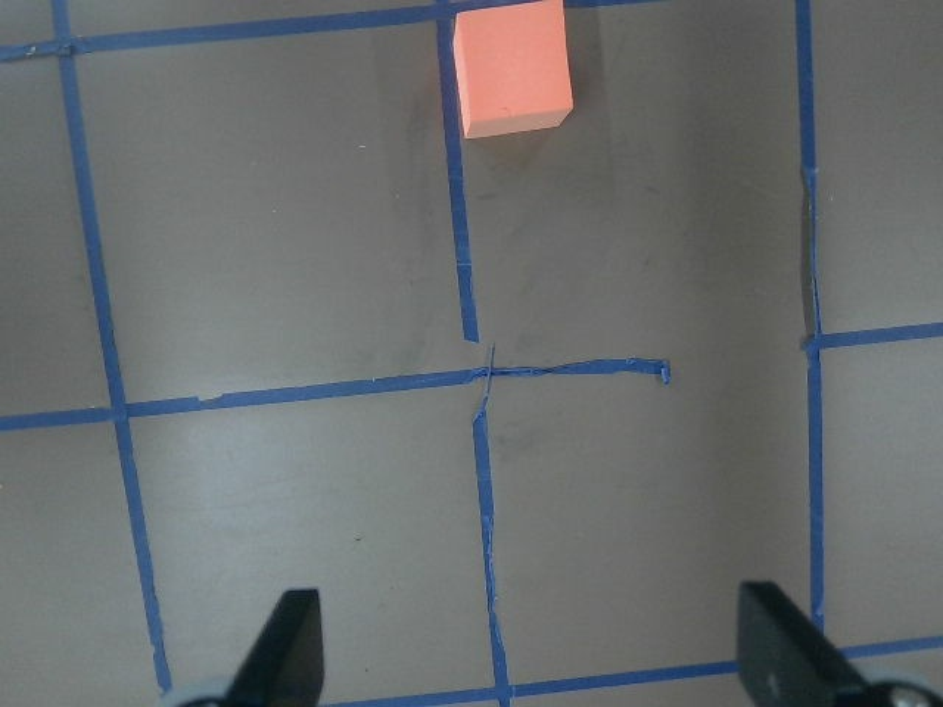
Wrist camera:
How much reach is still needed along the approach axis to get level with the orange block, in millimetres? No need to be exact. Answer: 254 mm from the fingertips.
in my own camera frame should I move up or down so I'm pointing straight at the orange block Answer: Looks like up.
